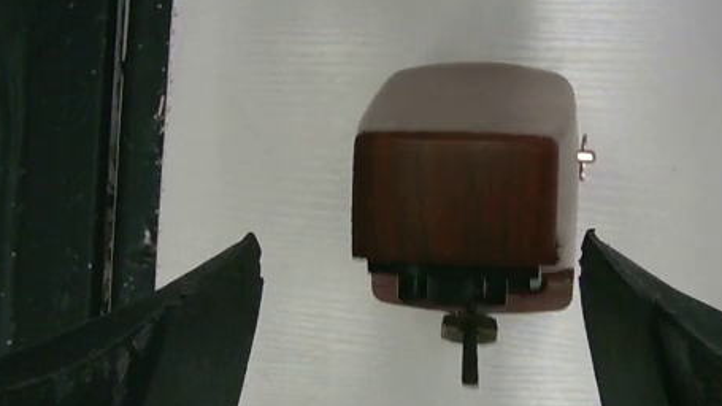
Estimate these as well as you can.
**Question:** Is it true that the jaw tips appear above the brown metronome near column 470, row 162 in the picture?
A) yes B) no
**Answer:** B) no

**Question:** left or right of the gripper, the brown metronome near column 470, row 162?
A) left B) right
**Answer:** B) right

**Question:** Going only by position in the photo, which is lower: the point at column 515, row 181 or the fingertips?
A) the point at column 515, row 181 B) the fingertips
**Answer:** B) the fingertips

